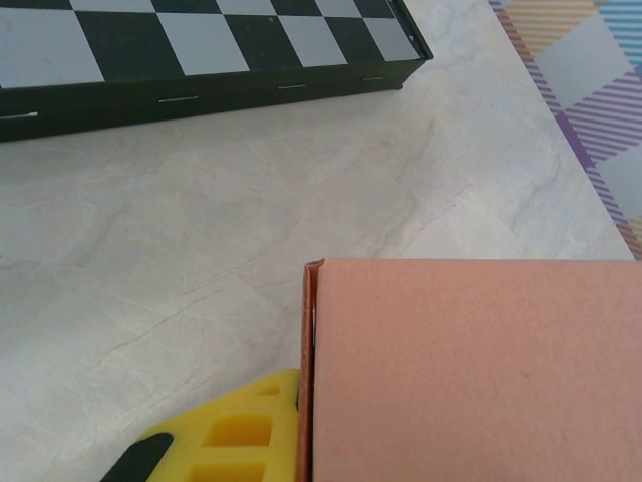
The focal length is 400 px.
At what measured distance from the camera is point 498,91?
452 millimetres

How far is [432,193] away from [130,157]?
9.20 inches

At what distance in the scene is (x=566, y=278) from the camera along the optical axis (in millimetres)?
70

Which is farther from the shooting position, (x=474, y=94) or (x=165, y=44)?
(x=474, y=94)

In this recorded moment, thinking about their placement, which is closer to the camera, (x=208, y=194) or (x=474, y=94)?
(x=208, y=194)

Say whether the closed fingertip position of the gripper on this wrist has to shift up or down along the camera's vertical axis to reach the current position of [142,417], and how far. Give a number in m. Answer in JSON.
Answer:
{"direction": "down", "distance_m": 0.046}

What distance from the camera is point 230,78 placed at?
0.223m

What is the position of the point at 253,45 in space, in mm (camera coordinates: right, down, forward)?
(-37, -118, 236)

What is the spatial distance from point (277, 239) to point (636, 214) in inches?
21.35

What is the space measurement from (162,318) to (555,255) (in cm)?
37.8

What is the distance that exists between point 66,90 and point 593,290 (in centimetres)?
20.8

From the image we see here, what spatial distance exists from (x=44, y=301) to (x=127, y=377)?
5.1 centimetres

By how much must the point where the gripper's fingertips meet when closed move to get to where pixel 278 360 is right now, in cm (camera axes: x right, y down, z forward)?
(-2.2, 3.2, 12.9)

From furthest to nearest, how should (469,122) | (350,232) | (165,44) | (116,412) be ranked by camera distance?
(469,122) > (350,232) > (165,44) > (116,412)

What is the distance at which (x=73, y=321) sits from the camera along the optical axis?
18.0 cm

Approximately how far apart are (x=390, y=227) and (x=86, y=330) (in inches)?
8.14

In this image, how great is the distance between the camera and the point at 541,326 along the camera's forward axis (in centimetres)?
6.4

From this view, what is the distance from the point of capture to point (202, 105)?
9.34 inches

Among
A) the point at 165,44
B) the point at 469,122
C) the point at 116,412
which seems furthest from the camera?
the point at 469,122

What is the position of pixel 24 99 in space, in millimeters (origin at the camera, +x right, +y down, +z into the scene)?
(-126, -62, 170)

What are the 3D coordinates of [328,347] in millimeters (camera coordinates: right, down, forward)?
(2, 17, 63)

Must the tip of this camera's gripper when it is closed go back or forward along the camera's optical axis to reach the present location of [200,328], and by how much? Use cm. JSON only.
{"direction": "forward", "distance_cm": 11.4}

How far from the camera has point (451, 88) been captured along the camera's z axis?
40.5 centimetres

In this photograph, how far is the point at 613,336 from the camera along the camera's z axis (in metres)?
0.063

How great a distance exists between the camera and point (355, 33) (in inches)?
11.37

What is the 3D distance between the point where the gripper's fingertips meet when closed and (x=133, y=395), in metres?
0.129

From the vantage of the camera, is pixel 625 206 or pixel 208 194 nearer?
pixel 208 194
